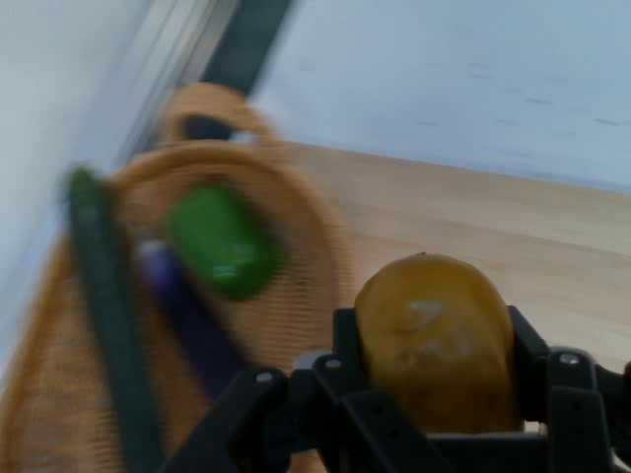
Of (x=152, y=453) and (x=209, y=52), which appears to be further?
(x=209, y=52)

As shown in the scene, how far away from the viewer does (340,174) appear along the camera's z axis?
0.51 metres

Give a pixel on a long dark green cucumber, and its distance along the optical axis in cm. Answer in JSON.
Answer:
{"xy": [109, 315], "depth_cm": 42.0}

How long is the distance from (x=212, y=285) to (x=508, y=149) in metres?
0.26

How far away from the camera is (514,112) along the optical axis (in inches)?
19.17

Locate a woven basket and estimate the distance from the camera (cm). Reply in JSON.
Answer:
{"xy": [296, 211], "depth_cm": 45.7}

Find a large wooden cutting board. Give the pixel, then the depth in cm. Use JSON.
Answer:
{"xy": [472, 217], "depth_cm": 46.4}

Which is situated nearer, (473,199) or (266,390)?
(266,390)

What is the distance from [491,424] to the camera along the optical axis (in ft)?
0.47

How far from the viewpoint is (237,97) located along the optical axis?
407 mm

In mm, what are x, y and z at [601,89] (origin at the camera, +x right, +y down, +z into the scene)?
(223, -115, 470)

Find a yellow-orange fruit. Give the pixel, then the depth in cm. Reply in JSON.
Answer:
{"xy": [437, 339], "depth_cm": 14.5}

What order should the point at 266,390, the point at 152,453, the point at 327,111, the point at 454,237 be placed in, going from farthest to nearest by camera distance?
the point at 327,111
the point at 454,237
the point at 152,453
the point at 266,390

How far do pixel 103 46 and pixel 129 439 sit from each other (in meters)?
0.43

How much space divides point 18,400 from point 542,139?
0.46m

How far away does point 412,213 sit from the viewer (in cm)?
47.9

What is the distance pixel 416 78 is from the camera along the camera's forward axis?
0.52m

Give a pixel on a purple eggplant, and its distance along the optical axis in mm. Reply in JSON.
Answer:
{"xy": [187, 315], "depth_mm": 478}

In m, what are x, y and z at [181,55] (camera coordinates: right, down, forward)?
(-0.137, -0.185, 0.615)

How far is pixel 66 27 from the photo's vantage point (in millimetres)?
627

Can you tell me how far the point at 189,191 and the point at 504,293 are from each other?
0.26m

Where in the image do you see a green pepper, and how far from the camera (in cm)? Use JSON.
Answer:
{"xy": [220, 239], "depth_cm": 43.4}

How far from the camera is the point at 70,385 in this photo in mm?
478
